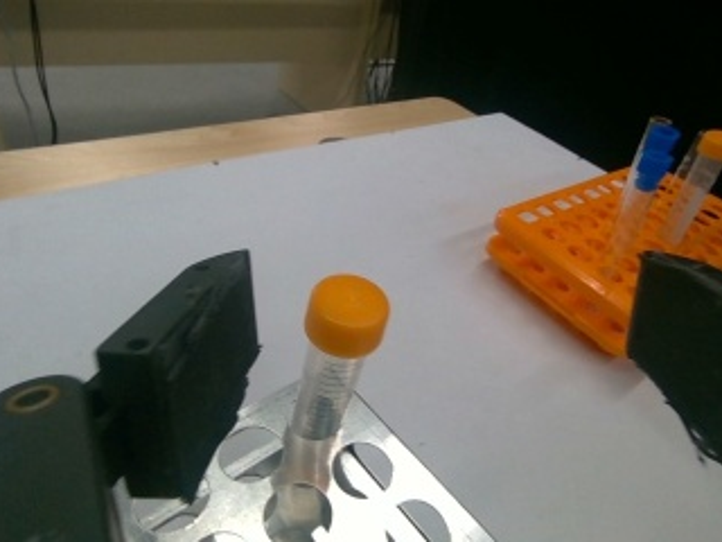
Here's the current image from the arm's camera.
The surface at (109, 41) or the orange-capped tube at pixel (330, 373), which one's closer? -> The orange-capped tube at pixel (330, 373).
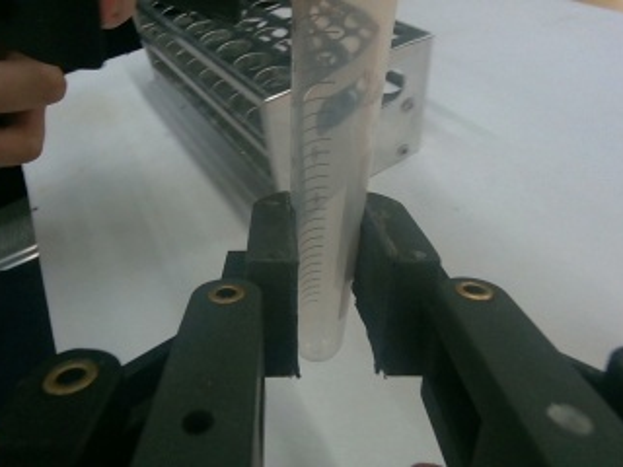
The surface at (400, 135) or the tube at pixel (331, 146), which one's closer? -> The tube at pixel (331, 146).
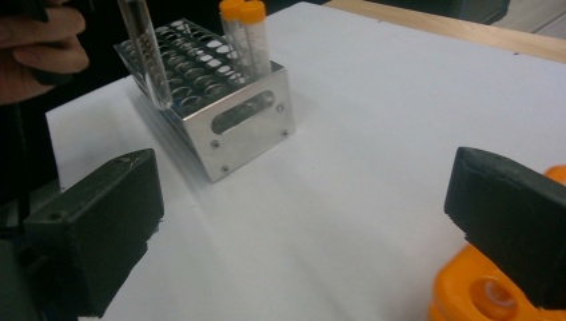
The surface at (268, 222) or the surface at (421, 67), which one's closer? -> The surface at (268, 222).
